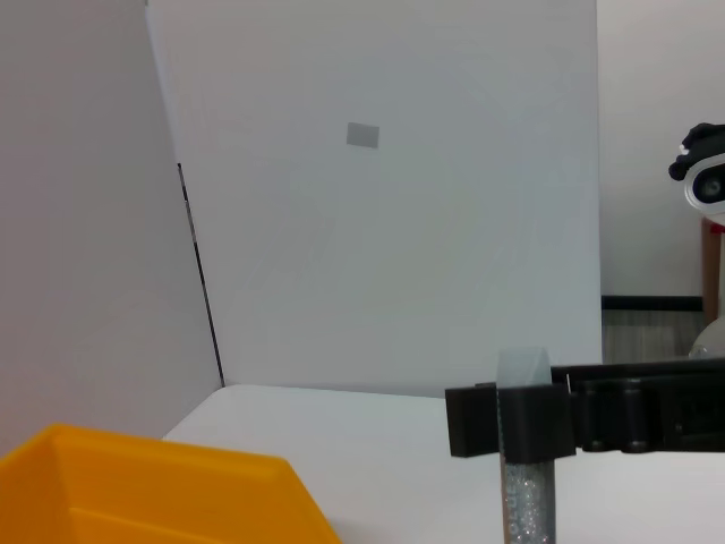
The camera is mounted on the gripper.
Prompt: What's the camera's distance to the point at [477, 152]?
Response: Approximately 59.7 centimetres.

Prompt: Can you tell how far the point at [280, 332] is from the camera?
Response: Approximately 72.5 centimetres.

Prompt: What distance separates the point at [570, 321] from the camera?
Response: Approximately 62.8 centimetres.

Prompt: How much more remote from the camera is the point at [679, 306] than the point at [556, 33]?
Response: Approximately 196.0 centimetres.

Prompt: What's the camera's distance to the point at [158, 173]?
Response: Approximately 66.2 centimetres.

Prompt: Tell me how far it is between the point at [556, 33] and the point at [477, 152].
Response: Approximately 11.1 centimetres.

Prompt: What's the distance to the point at [391, 218] from the camera position?
Response: Approximately 64.3 centimetres.

